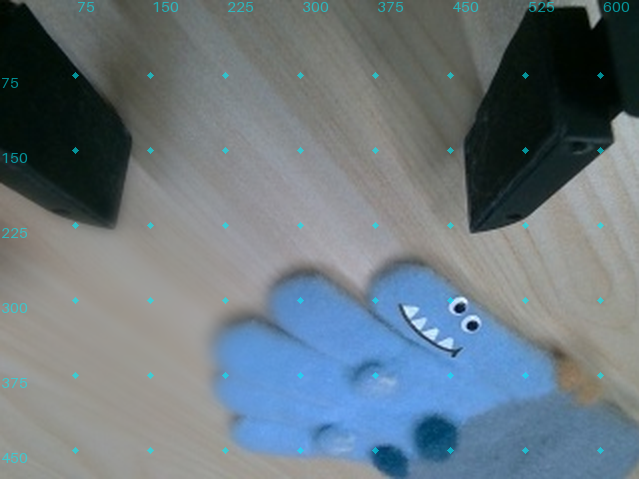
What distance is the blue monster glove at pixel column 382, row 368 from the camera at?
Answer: About 0.126 m
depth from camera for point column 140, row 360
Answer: About 0.139 m
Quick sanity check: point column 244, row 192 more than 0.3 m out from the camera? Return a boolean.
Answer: False
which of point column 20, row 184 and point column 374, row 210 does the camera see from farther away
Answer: Point column 374, row 210
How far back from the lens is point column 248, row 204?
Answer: About 0.111 m
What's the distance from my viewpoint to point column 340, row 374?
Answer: About 0.129 m
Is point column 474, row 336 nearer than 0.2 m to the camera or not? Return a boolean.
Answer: True
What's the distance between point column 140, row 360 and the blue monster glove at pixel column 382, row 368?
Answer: About 0.076 m
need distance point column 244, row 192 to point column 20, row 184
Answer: About 0.048 m
